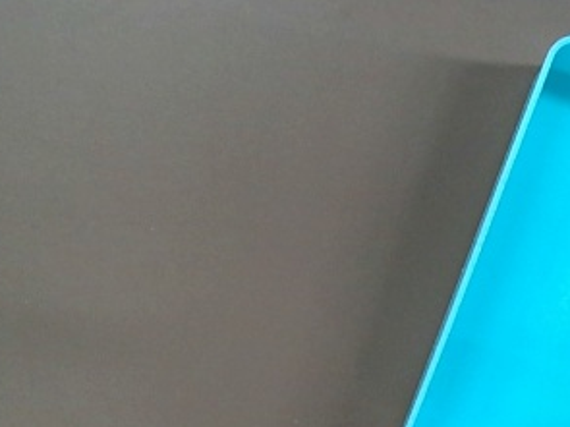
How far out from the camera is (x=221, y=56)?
21.66 inches

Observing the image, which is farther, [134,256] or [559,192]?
[134,256]

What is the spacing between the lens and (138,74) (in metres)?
0.56

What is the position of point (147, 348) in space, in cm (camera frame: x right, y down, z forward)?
(-10.5, 10.5, 59.4)

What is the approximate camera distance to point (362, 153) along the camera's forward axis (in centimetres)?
54.0

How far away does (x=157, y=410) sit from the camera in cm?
60.0

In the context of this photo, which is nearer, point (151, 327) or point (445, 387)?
point (445, 387)

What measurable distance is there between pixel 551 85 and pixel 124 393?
39.7 cm

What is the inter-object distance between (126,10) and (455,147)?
0.805ft

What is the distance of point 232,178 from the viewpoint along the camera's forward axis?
561 millimetres

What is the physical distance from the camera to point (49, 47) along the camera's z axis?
0.57 metres

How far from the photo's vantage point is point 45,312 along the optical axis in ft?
1.98

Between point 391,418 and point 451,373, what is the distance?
0.06 meters

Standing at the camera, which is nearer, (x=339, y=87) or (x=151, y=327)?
(x=339, y=87)

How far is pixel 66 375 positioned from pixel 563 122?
16.67 inches

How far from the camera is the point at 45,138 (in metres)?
0.58

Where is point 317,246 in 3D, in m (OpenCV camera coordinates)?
(0.025, 0.025, 0.556)

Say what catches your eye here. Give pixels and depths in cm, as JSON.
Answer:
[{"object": "cyan bin", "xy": [468, 362], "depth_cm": 54.5}]
